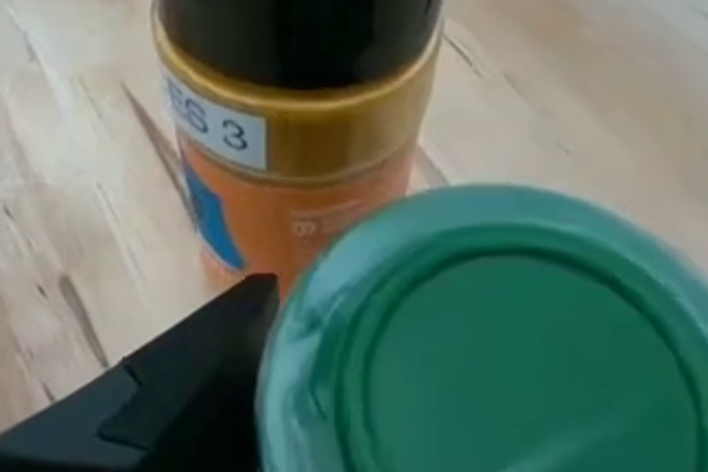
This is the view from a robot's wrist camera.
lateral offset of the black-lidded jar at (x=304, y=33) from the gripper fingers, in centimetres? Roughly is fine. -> left 2 centimetres
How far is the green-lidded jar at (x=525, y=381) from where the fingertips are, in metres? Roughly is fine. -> 0.05 metres
